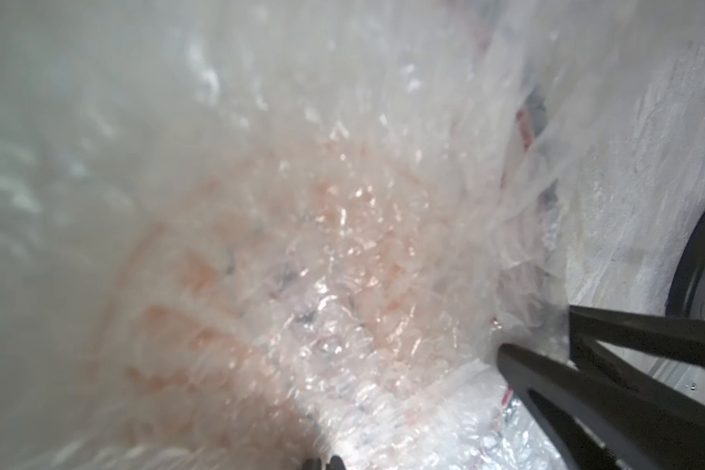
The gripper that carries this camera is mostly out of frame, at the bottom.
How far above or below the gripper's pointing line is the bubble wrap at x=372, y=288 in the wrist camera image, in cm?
4.8 centimeters up

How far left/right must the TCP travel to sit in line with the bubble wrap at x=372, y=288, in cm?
1.1 centimeters right

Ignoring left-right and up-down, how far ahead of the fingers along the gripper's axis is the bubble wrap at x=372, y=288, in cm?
1.2 centimeters

